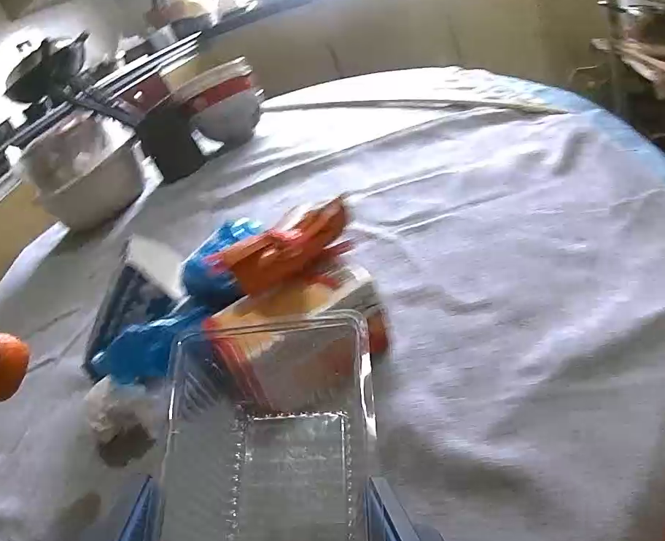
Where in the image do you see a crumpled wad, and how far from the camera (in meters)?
(123,420), 0.221 meters

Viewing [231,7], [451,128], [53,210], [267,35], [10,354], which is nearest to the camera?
[10,354]

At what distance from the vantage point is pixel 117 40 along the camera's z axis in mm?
1809

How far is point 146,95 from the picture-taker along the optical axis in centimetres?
112.7

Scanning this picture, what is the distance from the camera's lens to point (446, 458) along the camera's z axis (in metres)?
0.177

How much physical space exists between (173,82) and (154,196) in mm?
927

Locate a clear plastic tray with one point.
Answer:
[269,478]

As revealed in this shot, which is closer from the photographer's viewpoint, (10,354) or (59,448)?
(10,354)

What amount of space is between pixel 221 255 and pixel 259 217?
20.1 centimetres

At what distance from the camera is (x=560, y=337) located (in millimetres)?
208

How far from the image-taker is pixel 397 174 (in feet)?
1.302

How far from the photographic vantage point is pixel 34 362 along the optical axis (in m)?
0.347

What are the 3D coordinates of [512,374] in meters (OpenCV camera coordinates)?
(0.089, 0.046, 0.201)

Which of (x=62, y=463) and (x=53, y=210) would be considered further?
(x=53, y=210)

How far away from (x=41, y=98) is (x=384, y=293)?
1.356 meters

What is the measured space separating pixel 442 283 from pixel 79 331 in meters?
0.312

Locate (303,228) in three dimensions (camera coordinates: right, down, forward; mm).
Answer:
(-14, -21, 224)

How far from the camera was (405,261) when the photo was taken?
11.61 inches

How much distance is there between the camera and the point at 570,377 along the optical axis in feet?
0.615
